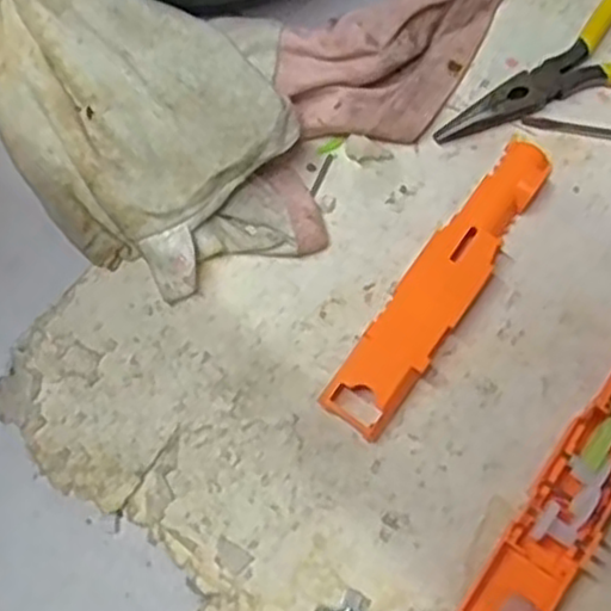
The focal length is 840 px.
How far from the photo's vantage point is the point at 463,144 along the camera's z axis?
31.2 cm

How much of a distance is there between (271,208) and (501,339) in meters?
0.092

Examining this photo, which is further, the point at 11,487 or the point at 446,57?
the point at 446,57

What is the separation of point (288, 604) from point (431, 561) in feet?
0.157

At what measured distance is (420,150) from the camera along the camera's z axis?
1.019ft

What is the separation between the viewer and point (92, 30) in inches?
11.53

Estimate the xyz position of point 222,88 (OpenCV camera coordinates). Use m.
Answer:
(-0.029, -0.075, 0.288)

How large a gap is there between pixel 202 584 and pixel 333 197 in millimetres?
140

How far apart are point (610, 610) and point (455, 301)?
10.7 cm

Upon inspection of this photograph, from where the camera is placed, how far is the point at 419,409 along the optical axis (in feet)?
0.945

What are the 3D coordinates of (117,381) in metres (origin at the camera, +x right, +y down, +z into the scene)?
(-0.065, 0.026, 0.291)

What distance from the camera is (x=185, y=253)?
0.291 metres

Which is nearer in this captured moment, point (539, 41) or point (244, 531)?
point (244, 531)

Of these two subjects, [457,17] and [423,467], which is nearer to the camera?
[423,467]

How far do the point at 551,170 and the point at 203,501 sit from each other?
17.0 cm

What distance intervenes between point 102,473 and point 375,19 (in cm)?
18.7

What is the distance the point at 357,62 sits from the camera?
0.299 metres

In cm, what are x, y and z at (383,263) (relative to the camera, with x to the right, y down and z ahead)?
(2.8, -1.5, 30.1)

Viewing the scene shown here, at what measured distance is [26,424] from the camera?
28.7cm

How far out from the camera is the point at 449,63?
0.316 metres

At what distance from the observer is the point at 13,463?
0.929 ft
